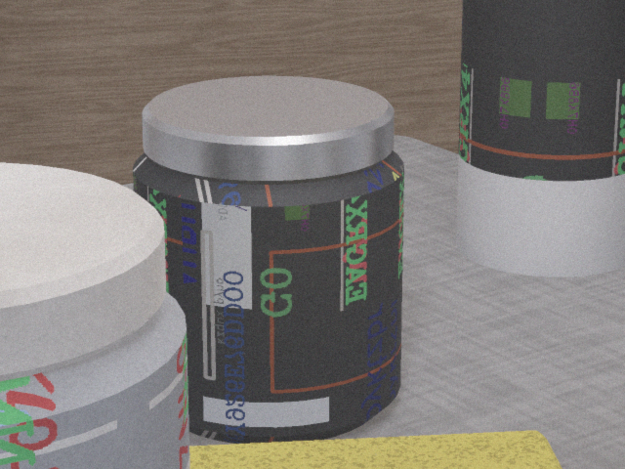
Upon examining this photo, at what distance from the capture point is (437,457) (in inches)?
19.13

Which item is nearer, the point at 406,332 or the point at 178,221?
the point at 178,221

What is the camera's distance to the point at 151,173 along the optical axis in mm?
547

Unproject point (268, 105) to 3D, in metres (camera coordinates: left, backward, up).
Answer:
(0.014, -0.559, 0.041)

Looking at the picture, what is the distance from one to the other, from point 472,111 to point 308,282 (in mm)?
191

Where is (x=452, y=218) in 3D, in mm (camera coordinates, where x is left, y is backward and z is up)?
(-61, -772, 7)

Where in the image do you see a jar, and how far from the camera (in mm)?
(280,251), 530 mm

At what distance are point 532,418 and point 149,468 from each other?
0.979ft

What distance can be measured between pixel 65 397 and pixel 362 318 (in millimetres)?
276

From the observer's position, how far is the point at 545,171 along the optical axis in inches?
27.08

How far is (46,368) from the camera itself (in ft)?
0.913

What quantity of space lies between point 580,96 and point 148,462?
16.34 inches

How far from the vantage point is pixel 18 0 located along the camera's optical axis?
298.3cm

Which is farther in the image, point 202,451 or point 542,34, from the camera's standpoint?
point 542,34

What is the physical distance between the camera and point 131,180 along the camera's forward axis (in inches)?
123.15

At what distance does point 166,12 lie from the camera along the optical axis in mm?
3046

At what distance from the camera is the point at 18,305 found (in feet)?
0.889

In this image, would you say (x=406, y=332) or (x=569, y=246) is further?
(x=569, y=246)
